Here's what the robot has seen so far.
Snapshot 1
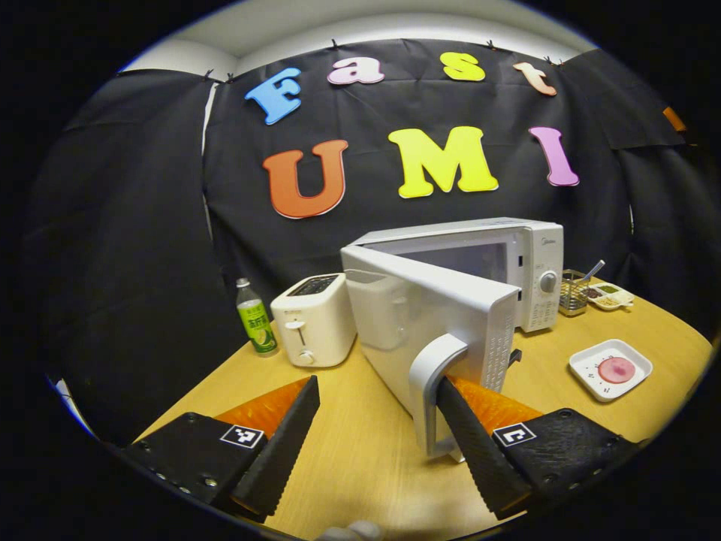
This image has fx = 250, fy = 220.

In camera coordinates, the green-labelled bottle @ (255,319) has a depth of 18.0 inches.
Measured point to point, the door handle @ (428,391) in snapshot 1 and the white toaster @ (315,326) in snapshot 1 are 11.6 inches apart.
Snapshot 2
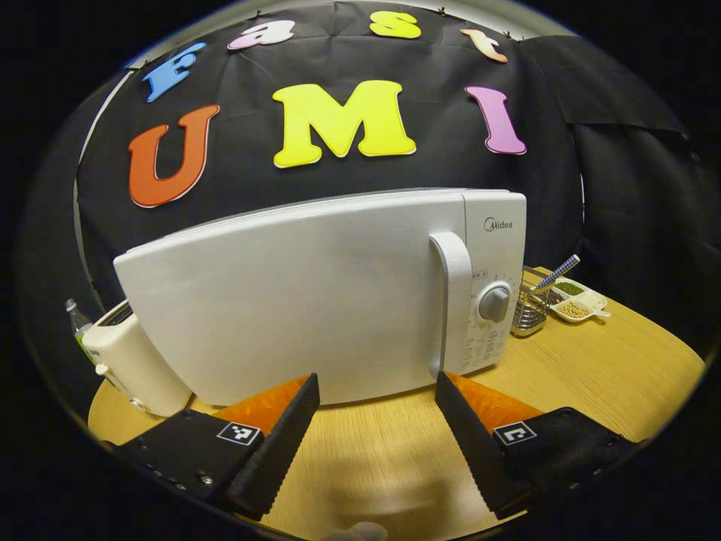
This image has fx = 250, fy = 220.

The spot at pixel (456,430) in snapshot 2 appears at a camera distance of 3.4 inches.
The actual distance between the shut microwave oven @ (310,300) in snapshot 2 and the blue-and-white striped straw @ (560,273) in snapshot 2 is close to 13.3 inches.
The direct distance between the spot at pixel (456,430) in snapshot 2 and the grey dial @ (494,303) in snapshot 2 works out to 5.5 inches.
